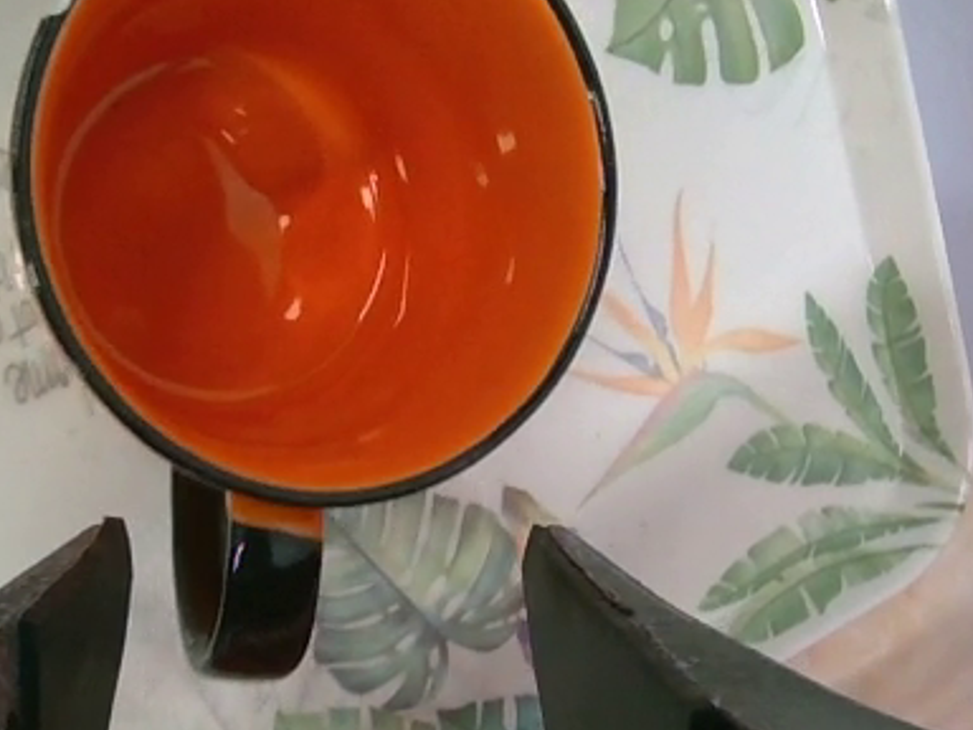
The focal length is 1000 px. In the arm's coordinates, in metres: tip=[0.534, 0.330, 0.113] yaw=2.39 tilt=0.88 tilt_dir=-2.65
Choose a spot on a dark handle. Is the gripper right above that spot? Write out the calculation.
Dark handle: pixel (244, 551)
Going straight down, the gripper lands at: (327, 547)
Gap right in the picture ~ -0.013 m
Gap up in the picture ~ 0.000 m
Picture right, in the arm's axes = (cos(yaw), sin(yaw)) = (cos(2.39), sin(2.39)) = (-0.731, 0.683)
Picture up, in the arm's axes = (-sin(yaw), cos(yaw)) = (-0.683, -0.731)
Move = gap right * picture right + gap up * picture up = -0.013 * (-0.731, 0.683) + 0.000 * (-0.683, -0.731) = (0.010, -0.009) m
Target = tip + move = (0.534, 0.330) + (0.010, -0.009) = (0.544, 0.321) m
Distance to move = sqrt(0.010**2 + (-0.009)**2) = 0.013 m
Lined up (within 0.02 m)? 0.013 < 0.02, so yes
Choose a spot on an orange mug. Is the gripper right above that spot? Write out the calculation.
Orange mug: pixel (312, 140)
Going straight down, the gripper lands at: (327, 547)
Gap right in the picture ~ 0.016 m
Gap up in the picture ~ 0.072 m
Picture right, in the arm's axes = (cos(yaw), sin(yaw)) = (cos(2.39), sin(2.39)) = (-0.731, 0.683)
Picture up, in the arm's axes = (-sin(yaw), cos(yaw)) = (-0.683, -0.731)
Move = gap right * picture right + gap up * picture up = 0.016 * (-0.731, 0.683) + 0.072 * (-0.683, -0.731) = (-0.061, -0.042) m
Target = tip + move = (0.534, 0.330) + (-0.061, -0.042) = (0.473, 0.288) m
Distance to move = sqrt((-0.061)**2 + (-0.042)**2) = 0.074 m
Lined up (within 0.02 m)? 0.074 >= 0.02, so no
